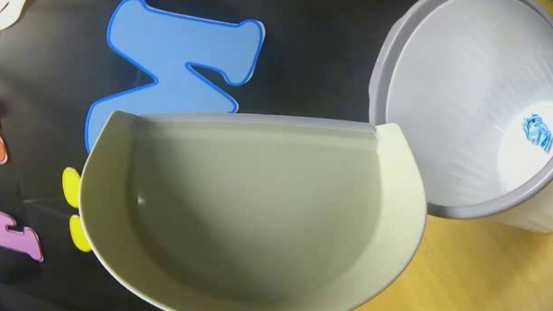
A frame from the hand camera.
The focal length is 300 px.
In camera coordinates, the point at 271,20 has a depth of 47 cm.
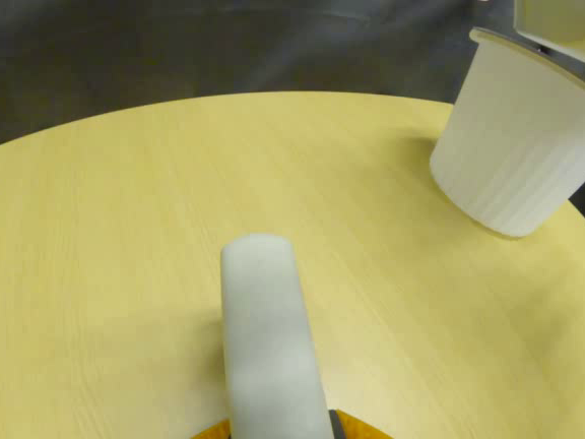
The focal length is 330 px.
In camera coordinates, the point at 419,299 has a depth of 28 cm.
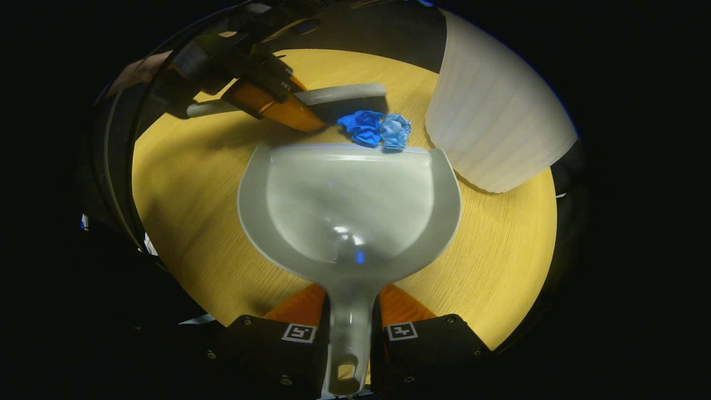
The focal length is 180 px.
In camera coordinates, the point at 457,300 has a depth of 15 cm.
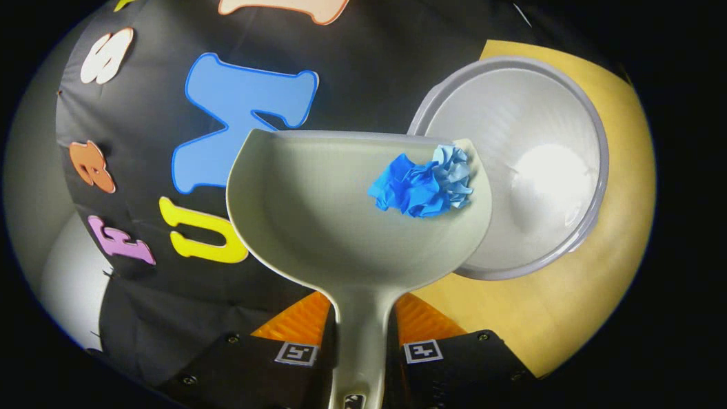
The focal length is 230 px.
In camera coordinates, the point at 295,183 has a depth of 18 cm.
